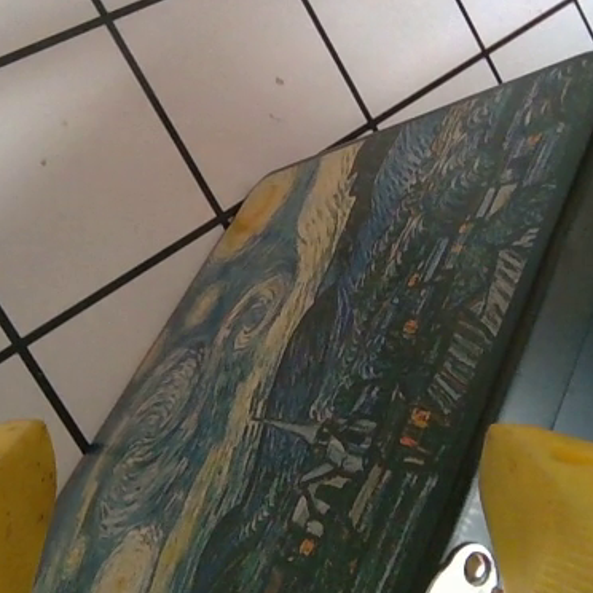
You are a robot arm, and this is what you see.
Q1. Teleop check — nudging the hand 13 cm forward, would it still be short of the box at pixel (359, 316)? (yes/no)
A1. no

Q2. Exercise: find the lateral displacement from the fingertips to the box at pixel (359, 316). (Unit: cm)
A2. Best guess: 2.2 cm right.

